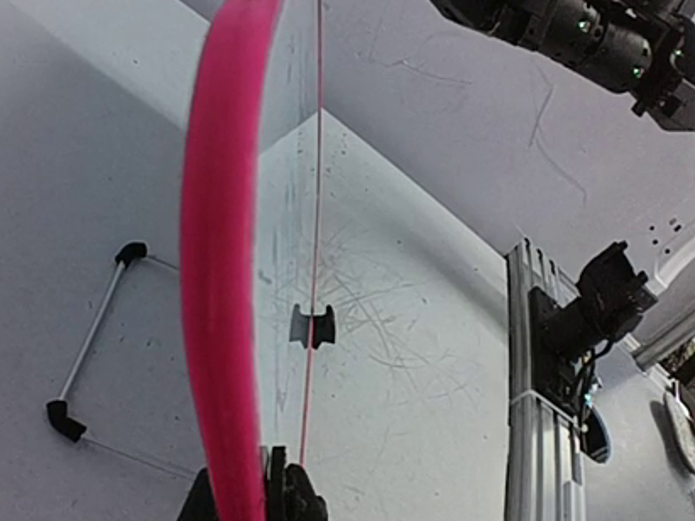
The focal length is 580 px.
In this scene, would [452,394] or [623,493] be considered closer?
[452,394]

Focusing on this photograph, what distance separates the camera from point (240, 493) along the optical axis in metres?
0.065

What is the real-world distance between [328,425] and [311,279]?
0.464ft

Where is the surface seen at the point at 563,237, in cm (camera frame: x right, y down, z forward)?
(32.2, -2.7, 81.9)

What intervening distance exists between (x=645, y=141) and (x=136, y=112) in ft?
2.133

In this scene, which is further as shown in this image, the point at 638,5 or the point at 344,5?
the point at 344,5

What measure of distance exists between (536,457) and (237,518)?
0.526 m

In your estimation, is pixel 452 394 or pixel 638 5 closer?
pixel 638 5

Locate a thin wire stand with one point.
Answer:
[93, 356]

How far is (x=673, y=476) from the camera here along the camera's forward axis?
0.732 meters

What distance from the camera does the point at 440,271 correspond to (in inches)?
26.18

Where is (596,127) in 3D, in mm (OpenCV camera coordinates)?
(343, -169, 723)

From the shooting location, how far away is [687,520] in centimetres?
68.0

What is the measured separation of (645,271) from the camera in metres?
0.590

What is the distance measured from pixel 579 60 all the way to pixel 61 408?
14.94 inches

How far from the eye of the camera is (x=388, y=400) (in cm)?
46.6

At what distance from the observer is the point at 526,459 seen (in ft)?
1.703

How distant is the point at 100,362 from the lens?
32.0 centimetres
